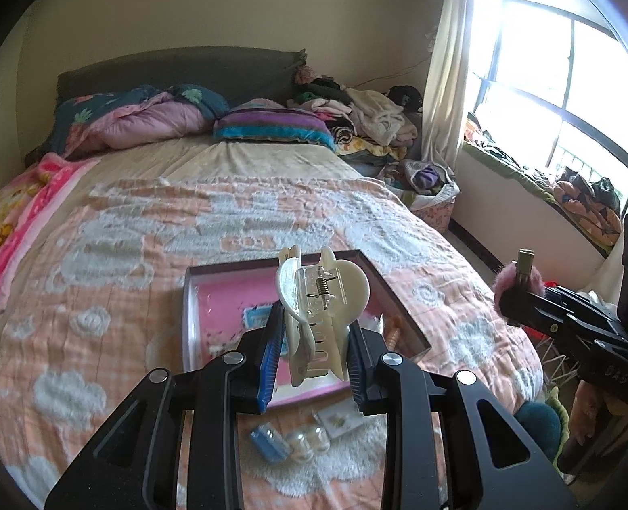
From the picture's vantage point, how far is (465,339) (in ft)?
1.21

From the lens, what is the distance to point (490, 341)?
370mm

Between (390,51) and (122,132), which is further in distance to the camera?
(390,51)

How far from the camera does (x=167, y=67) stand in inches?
47.74

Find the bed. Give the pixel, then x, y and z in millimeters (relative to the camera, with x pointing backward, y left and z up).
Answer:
(150, 237), at (-419, 326, 33)

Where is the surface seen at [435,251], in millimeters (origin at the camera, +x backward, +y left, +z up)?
(-565, -301, 8)

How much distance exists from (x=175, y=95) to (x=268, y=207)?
98.0 centimetres

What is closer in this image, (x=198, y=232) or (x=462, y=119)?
(x=198, y=232)

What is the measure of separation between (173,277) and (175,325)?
3.83 inches

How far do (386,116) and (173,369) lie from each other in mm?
1866

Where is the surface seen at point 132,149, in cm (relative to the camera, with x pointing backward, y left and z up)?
(-88.5, 87.3, 50.6)

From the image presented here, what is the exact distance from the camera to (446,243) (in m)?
0.61

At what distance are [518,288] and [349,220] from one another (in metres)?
0.53

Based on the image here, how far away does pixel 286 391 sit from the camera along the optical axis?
0.26 meters

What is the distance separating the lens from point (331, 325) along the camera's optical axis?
0.10m

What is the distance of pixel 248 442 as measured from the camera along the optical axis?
0.668 feet

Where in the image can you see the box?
(396,296)

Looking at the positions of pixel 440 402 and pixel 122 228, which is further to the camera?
pixel 122 228

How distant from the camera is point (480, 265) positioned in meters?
1.50
